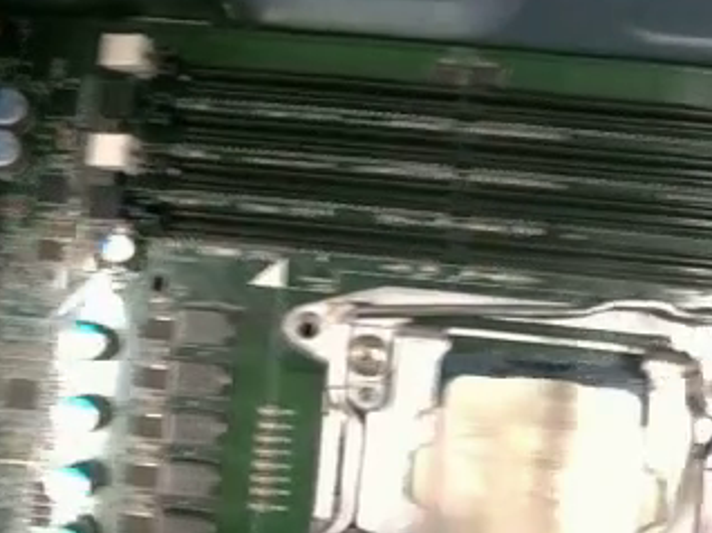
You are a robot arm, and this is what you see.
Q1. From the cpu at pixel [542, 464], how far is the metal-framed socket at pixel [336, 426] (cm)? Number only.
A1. 4.1

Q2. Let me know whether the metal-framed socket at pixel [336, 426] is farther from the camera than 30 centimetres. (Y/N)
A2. N.

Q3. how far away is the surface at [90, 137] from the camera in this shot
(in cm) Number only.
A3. 18.9

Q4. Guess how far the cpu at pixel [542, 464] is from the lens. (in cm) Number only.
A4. 17.7

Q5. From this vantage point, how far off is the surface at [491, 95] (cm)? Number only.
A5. 19.2

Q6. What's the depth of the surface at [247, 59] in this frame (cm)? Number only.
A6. 19.2

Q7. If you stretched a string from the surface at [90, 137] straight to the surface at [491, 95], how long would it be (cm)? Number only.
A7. 8.6

